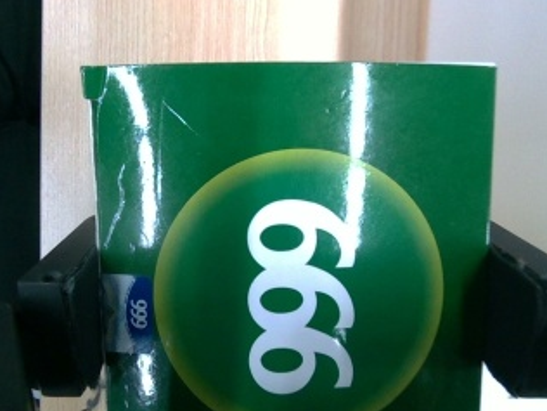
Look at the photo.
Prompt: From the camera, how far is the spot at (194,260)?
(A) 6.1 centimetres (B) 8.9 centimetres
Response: (A)

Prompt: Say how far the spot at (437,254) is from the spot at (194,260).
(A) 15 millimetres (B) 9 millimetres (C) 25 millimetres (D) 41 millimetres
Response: (D)

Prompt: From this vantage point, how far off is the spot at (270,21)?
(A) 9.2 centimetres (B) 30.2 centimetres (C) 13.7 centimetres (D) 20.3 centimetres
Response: (D)

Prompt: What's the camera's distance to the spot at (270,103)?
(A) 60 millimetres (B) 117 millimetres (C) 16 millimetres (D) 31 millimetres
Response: (A)

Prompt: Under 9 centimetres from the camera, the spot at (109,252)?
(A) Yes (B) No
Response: (A)

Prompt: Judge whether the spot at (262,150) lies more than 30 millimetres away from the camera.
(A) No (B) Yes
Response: (B)

